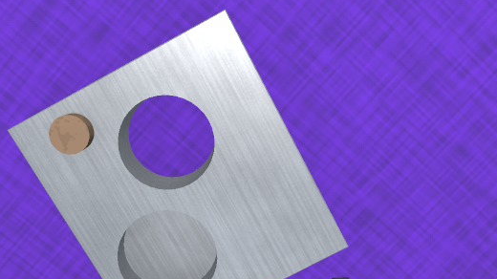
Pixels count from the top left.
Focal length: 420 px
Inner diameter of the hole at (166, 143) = 4 cm
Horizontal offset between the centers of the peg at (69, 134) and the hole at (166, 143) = 4 cm
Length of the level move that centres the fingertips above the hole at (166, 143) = 5 cm
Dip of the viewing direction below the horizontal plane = 79°
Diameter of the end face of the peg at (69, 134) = 2 cm
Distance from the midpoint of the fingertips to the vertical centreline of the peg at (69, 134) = 8 cm
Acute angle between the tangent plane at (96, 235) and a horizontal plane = 0°
